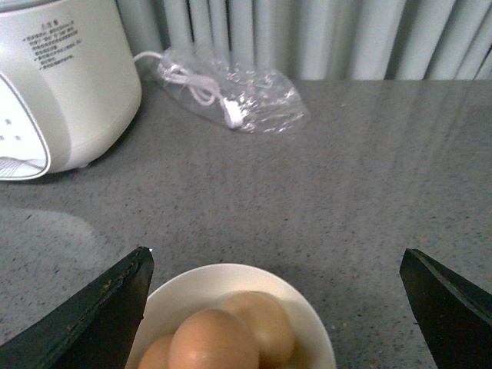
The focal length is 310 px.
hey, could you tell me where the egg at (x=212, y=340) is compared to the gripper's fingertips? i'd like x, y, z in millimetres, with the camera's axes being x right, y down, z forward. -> (-22, 43, 30)
